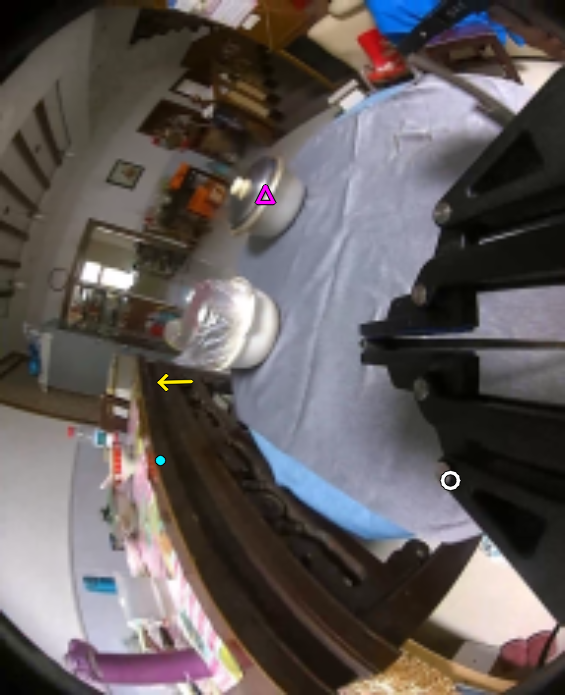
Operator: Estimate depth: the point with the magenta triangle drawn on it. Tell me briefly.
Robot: Roughly 18.5 inches from the viewpoint.
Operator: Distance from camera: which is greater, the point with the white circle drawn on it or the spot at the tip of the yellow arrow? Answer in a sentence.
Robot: It's the spot at the tip of the yellow arrow.
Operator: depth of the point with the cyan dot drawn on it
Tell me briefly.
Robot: Approximately 13.0 inches.
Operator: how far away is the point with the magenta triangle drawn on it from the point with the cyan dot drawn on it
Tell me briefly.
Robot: Close to 20.2 inches.
